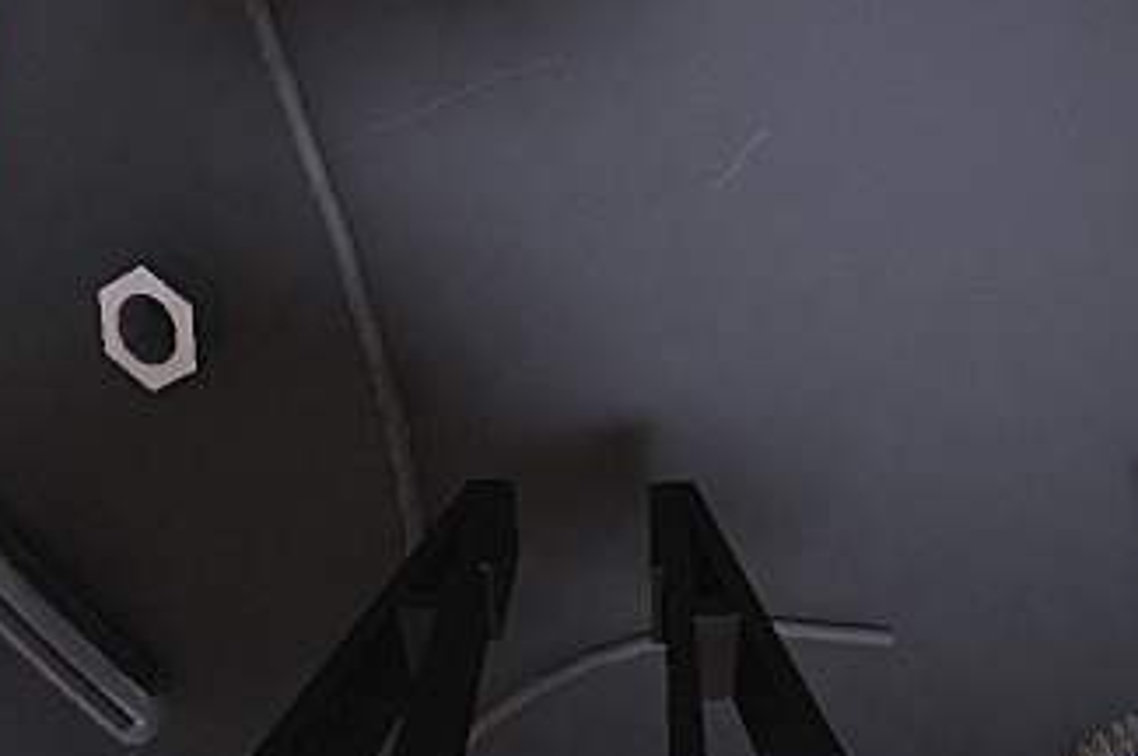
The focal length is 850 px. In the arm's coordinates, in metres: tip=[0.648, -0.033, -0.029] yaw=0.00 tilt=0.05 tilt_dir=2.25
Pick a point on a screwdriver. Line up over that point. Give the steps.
Screwdriver: pixel (22, 589)
Going straight down, the gripper lands at: (595, 448)
Gap right in the picture ~ -0.123 m
Gap up in the picture ~ -0.037 m
Picture right, in the arm's axes = (cos(yaw), sin(yaw)) = (cos(0.00), sin(0.00)) = (1.000, 0.000)
Picture up, in the arm's axes = (-sin(yaw), cos(yaw)) = (0.000, 1.000)
Move = gap right * picture right + gap up * picture up = -0.123 * (1.000, 0.000) + (-0.037) * (0.000, 1.000) = (-0.123, -0.037) m
New position = tip + move = (0.648, -0.033) + (-0.123, -0.037) = (0.525, -0.070) m
Distance to move = sqrt((-0.123)**2 + (-0.037)**2) = 0.128 m
Lined up to begin with (within 0.02 m)? 0.128 >= 0.02, so no
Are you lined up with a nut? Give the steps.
Nut: pixel (138, 323)
Going straight down, the gripper lands at: (595, 448)
Gap right in the picture ~ -0.080 m
Gap up in the picture ~ 0.021 m
Picture right, in the arm's axes = (cos(yaw), sin(yaw)) = (cos(0.00), sin(0.00)) = (1.000, 0.000)
Picture up, in the arm's axes = (-sin(yaw), cos(yaw)) = (0.000, 1.000)
Move = gap right * picture right + gap up * picture up = -0.080 * (1.000, 0.000) + 0.021 * (0.000, 1.000) = (-0.080, 0.021) m
New position = tip + move = (0.648, -0.033) + (-0.080, 0.021) = (0.568, -0.012) m
Distance to move = sqrt((-0.080)**2 + 0.021**2) = 0.083 m
Lined up (within 0.02 m)? 0.083 >= 0.02, so no
